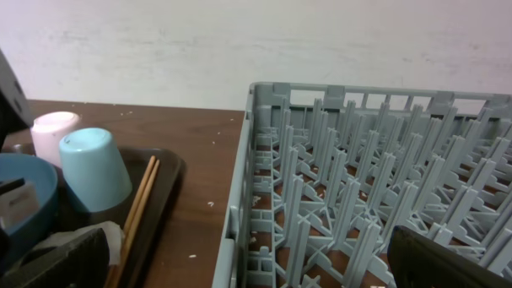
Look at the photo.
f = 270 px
Where is the pale blue bowl at pixel (18, 165) left-right relative to the gripper fingers, and how far? Answer: Just about 28.9 cm left.
tcp to the pale blue bowl at pixel (18, 165) along the approach axis, how far Answer: The pale blue bowl at pixel (18, 165): 22.5 cm.
